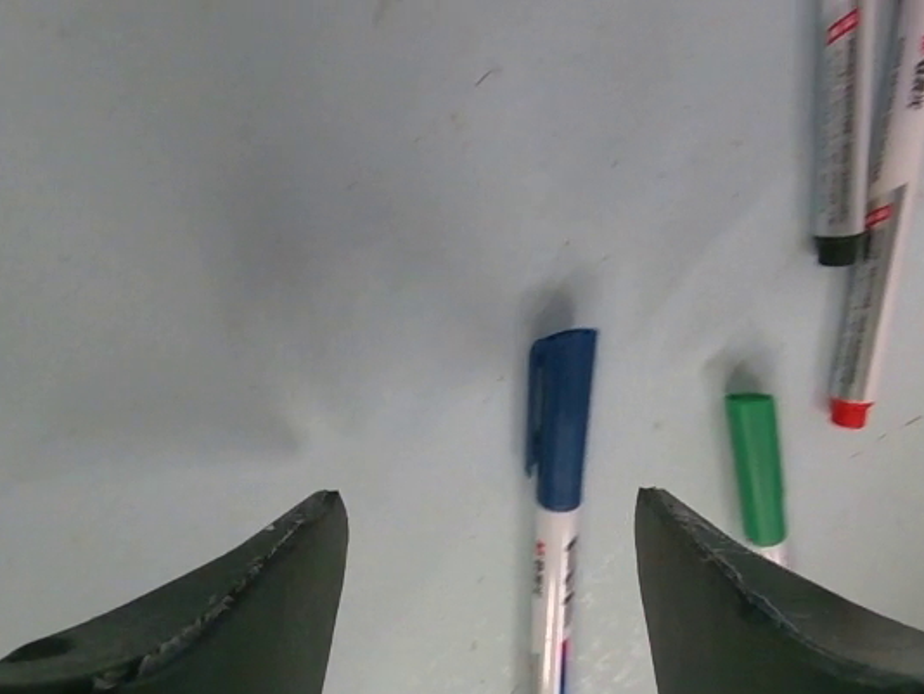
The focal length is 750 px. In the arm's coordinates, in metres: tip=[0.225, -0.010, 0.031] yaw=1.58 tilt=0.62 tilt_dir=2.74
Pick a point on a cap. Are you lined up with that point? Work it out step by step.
Cap: pixel (746, 405)
Spot straight below the gripper: (458, 466)
Gap right in the picture: about 0.069 m
Gap up in the picture: about 0.011 m
Picture right, in the arm's axes = (cos(yaw), sin(yaw)) = (cos(1.58), sin(1.58)) = (-0.009, 1.000)
Picture up, in the arm's axes = (-sin(yaw), cos(yaw)) = (-1.000, -0.009)
Move = gap right * picture right + gap up * picture up = 0.069 * (-0.009, 1.000) + 0.011 * (-1.000, -0.009) = (-0.012, 0.069) m
Target = tip + move = (0.225, -0.010) + (-0.012, 0.069) = (0.213, 0.059) m
Distance to move = sqrt((-0.012)^2 + 0.069^2) = 0.070 m
Lined up (within 0.02 m)? 0.070 >= 0.02, so no
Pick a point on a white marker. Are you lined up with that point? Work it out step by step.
White marker: pixel (843, 102)
Spot straight below the gripper: (458, 466)
Gap right in the picture: about 0.086 m
Gap up in the picture: about 0.079 m
Picture right, in the arm's axes = (cos(yaw), sin(yaw)) = (cos(1.58), sin(1.58)) = (-0.009, 1.000)
Picture up, in the arm's axes = (-sin(yaw), cos(yaw)) = (-1.000, -0.009)
Move = gap right * picture right + gap up * picture up = 0.086 * (-0.009, 1.000) + 0.079 * (-1.000, -0.009) = (-0.080, 0.085) m
Target = tip + move = (0.225, -0.010) + (-0.080, 0.085) = (0.145, 0.075) m
Distance to move = sqrt((-0.080)^2 + 0.085^2) = 0.117 m
Lined up (within 0.02 m)? 0.117 >= 0.02, so no
